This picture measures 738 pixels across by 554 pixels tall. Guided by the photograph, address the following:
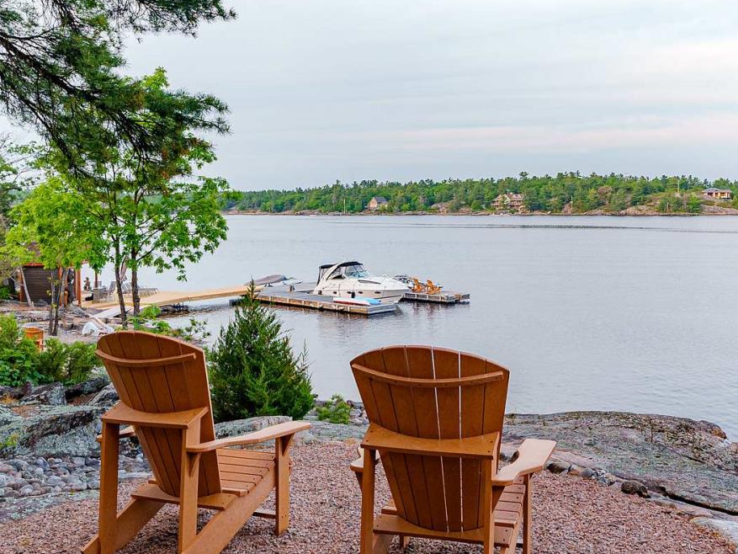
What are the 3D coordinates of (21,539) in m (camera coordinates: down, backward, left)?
(1.29, -3.83, 1.72)

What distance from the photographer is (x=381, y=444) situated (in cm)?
308

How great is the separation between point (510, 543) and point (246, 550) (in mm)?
1294

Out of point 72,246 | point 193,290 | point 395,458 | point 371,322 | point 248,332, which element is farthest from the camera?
point 193,290

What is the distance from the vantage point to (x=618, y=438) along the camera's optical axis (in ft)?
25.1

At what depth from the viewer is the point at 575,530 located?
405cm

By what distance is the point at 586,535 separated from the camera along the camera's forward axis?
3.97 meters

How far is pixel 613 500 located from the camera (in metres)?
4.60

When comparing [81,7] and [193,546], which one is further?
[81,7]

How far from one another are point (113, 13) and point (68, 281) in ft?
64.5

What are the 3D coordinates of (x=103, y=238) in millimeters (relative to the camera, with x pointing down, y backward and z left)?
(-709, -13108, 4696)

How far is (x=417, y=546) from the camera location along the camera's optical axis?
12.5ft

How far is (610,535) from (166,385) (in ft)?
8.09

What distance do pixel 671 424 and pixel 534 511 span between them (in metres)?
5.91

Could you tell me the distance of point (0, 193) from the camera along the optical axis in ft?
82.6

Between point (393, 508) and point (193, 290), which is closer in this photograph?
point (393, 508)

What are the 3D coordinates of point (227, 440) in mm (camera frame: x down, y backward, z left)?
(748, -3471, 648)

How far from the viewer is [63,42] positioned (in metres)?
7.62

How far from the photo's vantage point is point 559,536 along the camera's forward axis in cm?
395

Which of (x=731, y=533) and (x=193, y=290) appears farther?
(x=193, y=290)

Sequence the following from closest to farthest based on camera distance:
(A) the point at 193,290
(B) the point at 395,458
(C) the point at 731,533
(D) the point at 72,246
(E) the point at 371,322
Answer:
(B) the point at 395,458 < (C) the point at 731,533 < (D) the point at 72,246 < (E) the point at 371,322 < (A) the point at 193,290

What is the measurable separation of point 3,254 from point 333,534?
21.5 m

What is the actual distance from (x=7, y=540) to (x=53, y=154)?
6576mm
